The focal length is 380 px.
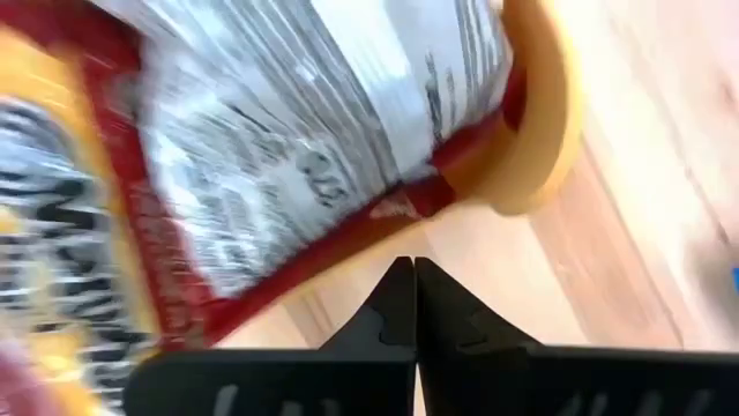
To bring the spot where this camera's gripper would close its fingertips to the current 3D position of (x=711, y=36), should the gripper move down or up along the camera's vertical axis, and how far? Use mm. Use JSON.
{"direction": "up", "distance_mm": 82}

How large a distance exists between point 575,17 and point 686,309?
129mm

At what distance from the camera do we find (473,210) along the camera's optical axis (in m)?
0.169

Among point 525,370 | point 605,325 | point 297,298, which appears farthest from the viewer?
point 297,298

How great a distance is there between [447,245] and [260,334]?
0.116 m

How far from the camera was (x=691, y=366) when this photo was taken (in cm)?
3.4

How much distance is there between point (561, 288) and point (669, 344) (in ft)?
0.168

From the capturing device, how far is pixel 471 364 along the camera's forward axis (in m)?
0.057

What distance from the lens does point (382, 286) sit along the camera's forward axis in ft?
0.275

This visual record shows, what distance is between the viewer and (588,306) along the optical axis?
16.6 centimetres

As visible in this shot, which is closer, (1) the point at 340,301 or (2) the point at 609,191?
(2) the point at 609,191

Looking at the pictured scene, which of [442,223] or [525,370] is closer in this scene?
[525,370]

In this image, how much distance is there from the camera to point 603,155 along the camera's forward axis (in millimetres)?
151

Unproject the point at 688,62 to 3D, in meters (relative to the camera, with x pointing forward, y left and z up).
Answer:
(0.138, -0.117, 0.055)

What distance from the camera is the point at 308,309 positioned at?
19.9cm

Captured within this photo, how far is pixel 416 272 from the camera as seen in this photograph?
94 millimetres

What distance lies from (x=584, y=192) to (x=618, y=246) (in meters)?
0.028

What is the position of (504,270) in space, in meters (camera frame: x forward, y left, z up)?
(0.171, -0.058, -0.028)

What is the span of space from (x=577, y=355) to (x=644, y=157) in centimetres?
14.8

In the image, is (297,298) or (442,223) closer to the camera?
(442,223)

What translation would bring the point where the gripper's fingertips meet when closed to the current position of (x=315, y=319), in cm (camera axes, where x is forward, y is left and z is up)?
(9.0, 4.3, -4.0)

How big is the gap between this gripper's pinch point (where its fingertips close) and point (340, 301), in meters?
0.094

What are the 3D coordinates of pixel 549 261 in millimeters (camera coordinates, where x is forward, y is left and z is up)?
(166, -77, -23)

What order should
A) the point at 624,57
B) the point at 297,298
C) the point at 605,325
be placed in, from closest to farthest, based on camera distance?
the point at 624,57
the point at 605,325
the point at 297,298

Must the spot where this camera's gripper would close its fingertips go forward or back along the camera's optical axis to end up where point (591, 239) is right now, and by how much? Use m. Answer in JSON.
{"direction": "forward", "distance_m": 0.050}

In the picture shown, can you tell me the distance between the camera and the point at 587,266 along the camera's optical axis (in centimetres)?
16.2
